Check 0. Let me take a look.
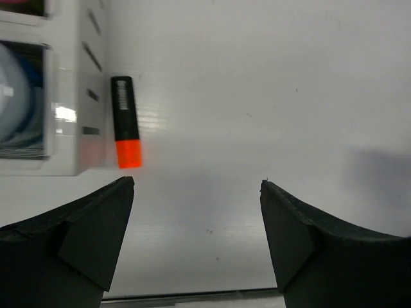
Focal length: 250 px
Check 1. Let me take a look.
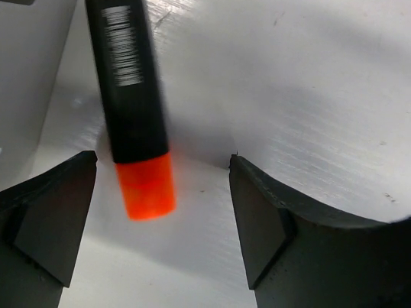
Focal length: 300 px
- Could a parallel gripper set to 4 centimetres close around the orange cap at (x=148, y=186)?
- yes
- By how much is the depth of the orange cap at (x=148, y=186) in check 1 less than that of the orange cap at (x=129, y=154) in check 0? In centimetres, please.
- 14.4 centimetres
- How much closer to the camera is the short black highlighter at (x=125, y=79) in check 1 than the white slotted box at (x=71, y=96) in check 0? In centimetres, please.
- 3.7 centimetres
